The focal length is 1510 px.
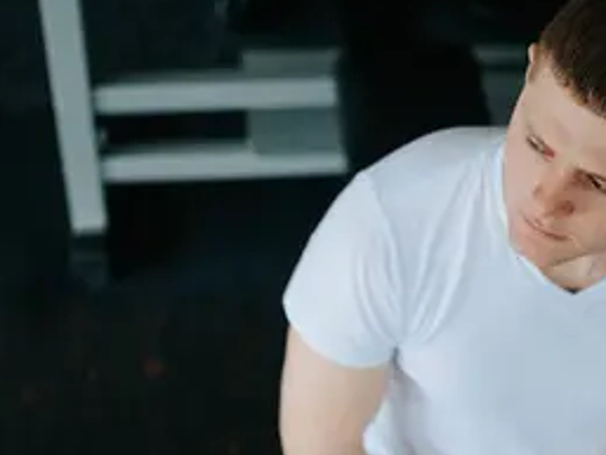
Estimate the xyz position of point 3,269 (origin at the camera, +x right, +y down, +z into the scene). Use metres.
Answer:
(-0.41, 0.06, 2.11)

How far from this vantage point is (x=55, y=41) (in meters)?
1.84

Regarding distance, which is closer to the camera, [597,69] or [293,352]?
[597,69]

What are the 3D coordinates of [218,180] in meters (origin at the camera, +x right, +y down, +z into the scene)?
(-0.12, -0.07, 2.21)

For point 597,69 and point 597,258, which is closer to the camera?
point 597,69

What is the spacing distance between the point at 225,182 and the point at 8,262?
33cm

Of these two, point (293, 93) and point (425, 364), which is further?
point (293, 93)

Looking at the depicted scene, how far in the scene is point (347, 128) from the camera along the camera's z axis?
150 cm

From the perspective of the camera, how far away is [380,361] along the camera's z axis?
1.18 meters

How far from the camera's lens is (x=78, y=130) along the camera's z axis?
1.96 metres

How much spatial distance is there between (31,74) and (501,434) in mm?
1276

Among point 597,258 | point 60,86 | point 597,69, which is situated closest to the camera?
point 597,69

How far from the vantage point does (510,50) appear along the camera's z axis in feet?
6.42

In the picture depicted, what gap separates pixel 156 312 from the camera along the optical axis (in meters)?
2.07

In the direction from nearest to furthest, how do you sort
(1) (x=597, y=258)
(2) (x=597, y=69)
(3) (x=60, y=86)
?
(2) (x=597, y=69)
(1) (x=597, y=258)
(3) (x=60, y=86)

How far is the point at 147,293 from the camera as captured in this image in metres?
2.09

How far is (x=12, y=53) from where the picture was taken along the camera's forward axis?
2.35m

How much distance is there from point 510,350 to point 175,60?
131 cm

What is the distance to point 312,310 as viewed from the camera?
115cm

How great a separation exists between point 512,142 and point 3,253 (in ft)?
4.03

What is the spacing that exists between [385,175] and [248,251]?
1.02m

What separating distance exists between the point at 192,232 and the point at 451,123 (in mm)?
750

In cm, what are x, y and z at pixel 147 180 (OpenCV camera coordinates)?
(-21, -6, 210)
